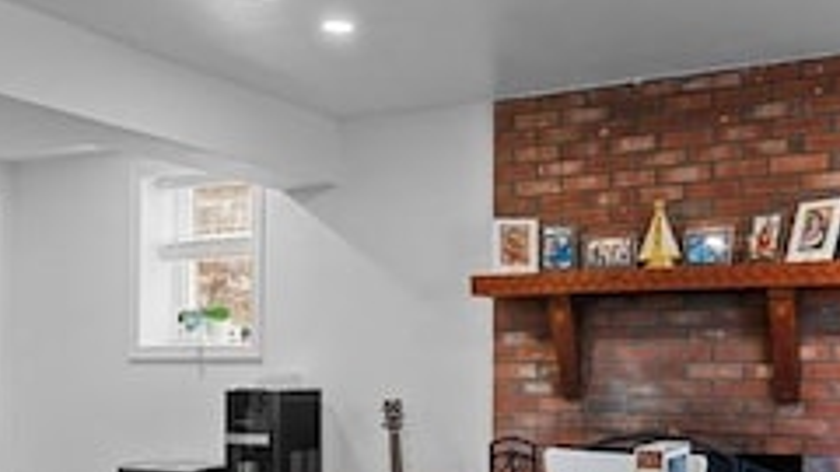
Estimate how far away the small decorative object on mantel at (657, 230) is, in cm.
425.0
